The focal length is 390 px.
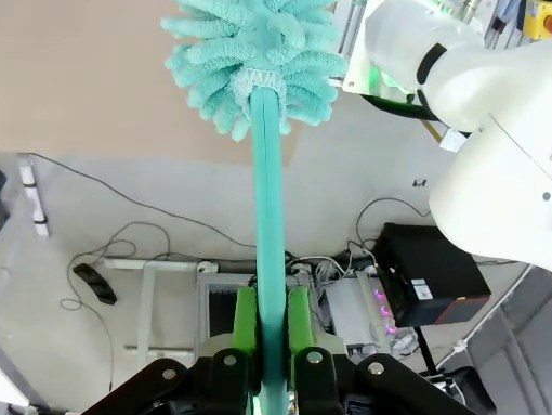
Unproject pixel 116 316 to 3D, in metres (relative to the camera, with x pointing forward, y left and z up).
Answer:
(2.284, 1.005, -0.699)

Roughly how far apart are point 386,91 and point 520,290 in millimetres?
3021

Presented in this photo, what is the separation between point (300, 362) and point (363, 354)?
6.601 ft

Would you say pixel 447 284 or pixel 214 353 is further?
pixel 447 284

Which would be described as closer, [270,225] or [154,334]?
[270,225]

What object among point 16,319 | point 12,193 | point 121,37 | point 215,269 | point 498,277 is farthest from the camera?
point 498,277

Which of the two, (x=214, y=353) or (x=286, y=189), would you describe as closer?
(x=214, y=353)

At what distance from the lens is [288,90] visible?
0.473 feet

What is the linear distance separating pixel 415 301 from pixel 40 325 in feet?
7.791

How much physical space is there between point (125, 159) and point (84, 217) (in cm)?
41.3

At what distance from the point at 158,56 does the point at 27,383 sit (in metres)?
3.899

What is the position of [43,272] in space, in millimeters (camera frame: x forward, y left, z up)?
(1947, 1317, -379)

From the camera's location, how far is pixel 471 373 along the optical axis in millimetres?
1750

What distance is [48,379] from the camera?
2947 millimetres

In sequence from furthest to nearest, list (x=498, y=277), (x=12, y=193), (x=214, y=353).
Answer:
(x=498, y=277)
(x=12, y=193)
(x=214, y=353)

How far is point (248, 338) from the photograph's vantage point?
11.6cm

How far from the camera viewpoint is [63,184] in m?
1.569

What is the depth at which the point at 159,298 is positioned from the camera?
217.9 cm

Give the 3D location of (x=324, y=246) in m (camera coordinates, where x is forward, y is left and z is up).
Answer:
(1.999, -0.248, -0.200)

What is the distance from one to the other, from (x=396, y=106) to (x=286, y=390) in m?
0.597

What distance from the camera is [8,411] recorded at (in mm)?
3400

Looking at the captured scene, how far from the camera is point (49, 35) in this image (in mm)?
386

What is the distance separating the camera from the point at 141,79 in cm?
45.2
